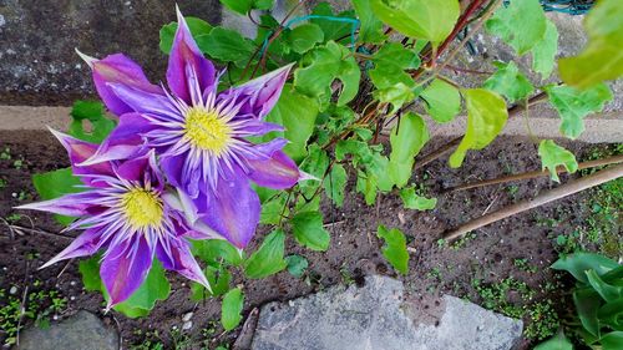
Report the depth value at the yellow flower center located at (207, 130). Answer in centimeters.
Approximately 55.7 cm.

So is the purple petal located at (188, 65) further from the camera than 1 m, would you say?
No.

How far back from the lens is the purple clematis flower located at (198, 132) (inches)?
Approximately 21.9 in.

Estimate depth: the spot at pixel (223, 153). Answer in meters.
Approximately 0.570 m.

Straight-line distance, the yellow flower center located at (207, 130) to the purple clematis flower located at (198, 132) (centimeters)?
Approximately 0.6 cm.

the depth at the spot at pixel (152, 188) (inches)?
Approximately 22.3 in.

